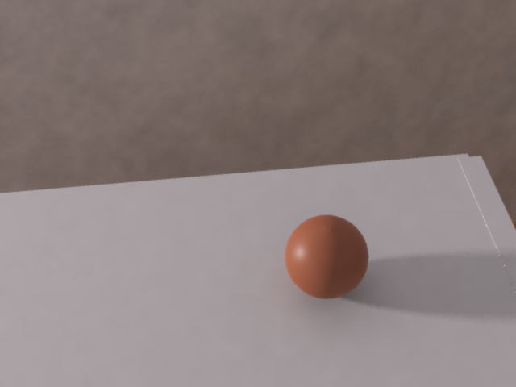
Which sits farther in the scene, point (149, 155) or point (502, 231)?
point (149, 155)

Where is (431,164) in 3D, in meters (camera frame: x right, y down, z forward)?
(0.107, -0.018, 0.449)

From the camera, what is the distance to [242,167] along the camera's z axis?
39.81 inches

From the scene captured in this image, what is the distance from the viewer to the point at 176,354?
0.36 metres

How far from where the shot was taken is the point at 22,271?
39.6 cm

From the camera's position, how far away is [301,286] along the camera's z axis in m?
0.36

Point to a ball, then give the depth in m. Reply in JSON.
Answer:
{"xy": [326, 256], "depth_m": 0.351}

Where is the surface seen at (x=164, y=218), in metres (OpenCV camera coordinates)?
(-0.054, 0.015, 0.421)

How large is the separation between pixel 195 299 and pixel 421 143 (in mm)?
796

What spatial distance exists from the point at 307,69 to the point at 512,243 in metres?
0.56

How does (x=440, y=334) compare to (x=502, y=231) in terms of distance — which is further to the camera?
(x=502, y=231)

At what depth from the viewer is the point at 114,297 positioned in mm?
383

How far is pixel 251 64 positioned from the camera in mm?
893

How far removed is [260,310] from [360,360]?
0.189 ft

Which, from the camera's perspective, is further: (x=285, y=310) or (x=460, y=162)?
(x=460, y=162)

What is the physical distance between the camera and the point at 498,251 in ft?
1.31

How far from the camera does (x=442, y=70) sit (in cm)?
101.9

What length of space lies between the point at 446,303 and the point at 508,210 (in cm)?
102.3
